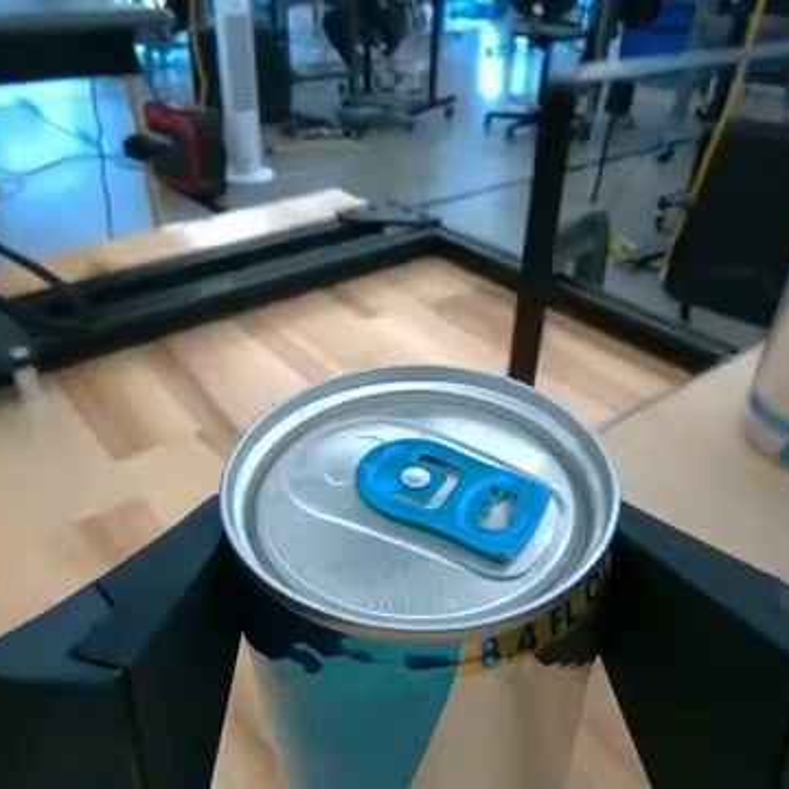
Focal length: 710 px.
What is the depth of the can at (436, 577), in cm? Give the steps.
Real span ~ 4.3 cm
Edge pixels: (248, 577), (603, 577)
Apparent span = 603 - 248 = 355 px
Depth = focal length * real span / apparent span = 710 * 4.3 / 355 = 8.6 cm
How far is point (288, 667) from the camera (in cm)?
8.8
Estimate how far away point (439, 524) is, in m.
0.089
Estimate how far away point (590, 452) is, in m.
0.098
